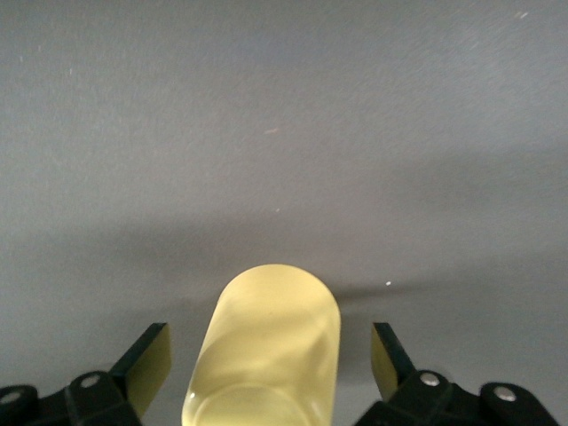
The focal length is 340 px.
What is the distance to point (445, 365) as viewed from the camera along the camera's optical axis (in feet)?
0.683

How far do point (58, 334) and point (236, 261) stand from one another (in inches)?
5.02

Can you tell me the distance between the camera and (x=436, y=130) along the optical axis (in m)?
0.183

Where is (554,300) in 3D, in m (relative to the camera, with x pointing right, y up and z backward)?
(0.155, -0.050, -0.197)

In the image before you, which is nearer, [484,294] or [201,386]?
[201,386]

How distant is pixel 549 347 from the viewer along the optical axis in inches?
7.98

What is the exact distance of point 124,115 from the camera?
190mm

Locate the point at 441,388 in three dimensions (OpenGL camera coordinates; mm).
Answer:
(46, -51, -100)

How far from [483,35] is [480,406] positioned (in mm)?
171

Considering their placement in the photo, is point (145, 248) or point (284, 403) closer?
point (284, 403)

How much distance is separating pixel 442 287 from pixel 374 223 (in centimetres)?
5.6

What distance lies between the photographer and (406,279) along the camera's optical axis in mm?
200

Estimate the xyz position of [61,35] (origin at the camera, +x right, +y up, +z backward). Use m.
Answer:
(-0.121, 0.096, -0.184)

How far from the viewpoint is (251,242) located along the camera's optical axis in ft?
0.657

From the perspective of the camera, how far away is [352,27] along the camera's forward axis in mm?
175

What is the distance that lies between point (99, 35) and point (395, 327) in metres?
0.234

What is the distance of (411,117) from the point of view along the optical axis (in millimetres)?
182

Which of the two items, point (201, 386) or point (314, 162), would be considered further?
point (314, 162)

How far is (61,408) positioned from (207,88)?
0.153 metres

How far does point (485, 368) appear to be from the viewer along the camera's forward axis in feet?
0.680
